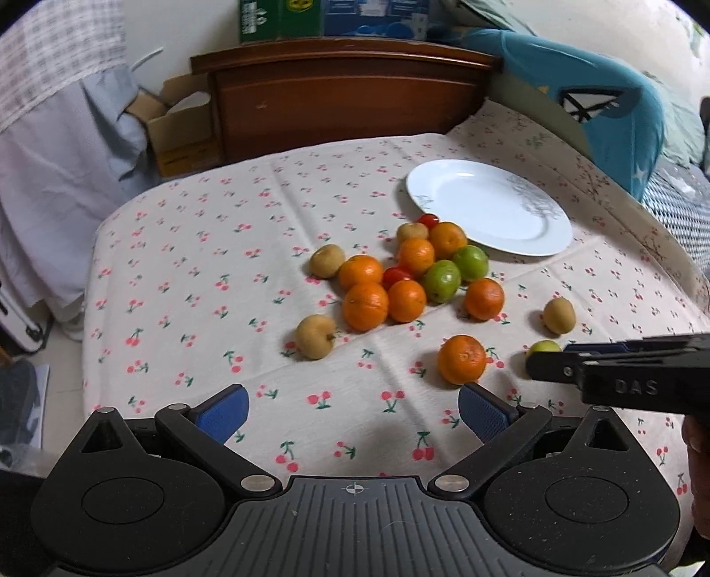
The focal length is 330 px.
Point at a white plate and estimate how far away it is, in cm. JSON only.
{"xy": [501, 211], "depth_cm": 34.8}
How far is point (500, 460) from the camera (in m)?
0.066
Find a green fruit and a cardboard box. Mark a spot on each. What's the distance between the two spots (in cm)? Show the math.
Green fruit: at (442, 279), depth ≈ 24.3 cm
Cardboard box: at (181, 133), depth ≈ 48.9 cm
Offset across the image ≈ 49.0 cm
Depth offset = 48.9 − 24.3 = 24.6 cm
Total distance = √(offset across the image² + depth offset²) = √(49.0² + 24.6²) = 54.8 cm
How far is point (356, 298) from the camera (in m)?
0.222
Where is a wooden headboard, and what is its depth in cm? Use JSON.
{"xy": [287, 95], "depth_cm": 40.4}
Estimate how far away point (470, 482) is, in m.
0.060
